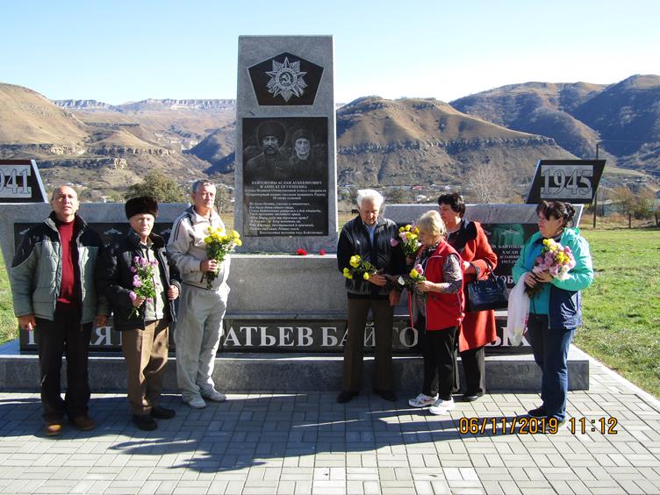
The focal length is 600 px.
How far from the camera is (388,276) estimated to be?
515 cm

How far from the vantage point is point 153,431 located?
4820 millimetres

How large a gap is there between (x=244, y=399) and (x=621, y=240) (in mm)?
23683

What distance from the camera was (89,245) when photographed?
4.80 m

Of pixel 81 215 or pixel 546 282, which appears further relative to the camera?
pixel 81 215

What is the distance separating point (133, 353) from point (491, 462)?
112 inches

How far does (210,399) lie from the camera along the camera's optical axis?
5.50 m

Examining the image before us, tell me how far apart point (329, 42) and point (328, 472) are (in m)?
4.38

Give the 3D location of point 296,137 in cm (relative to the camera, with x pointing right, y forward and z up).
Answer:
(-36, 643, 118)

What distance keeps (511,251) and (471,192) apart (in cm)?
6752

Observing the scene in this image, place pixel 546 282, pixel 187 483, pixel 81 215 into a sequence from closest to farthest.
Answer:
pixel 187 483 → pixel 546 282 → pixel 81 215

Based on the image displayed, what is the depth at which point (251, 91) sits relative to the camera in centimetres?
644

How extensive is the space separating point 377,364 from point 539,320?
4.92 ft

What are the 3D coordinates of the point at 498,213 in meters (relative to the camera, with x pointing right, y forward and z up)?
(1.71, 6.11, 0.34)

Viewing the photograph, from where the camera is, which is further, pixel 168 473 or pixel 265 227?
pixel 265 227

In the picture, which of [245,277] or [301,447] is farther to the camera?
[245,277]

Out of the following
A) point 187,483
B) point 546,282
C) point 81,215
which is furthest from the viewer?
point 81,215

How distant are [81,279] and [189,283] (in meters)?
0.86

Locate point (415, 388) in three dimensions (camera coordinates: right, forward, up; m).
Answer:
(0.82, 5.76, -1.35)

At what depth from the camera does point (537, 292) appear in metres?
4.72

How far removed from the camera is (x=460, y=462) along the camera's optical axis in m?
4.26

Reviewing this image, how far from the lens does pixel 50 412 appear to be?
4.78 meters

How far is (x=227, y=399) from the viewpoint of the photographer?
5.54 m
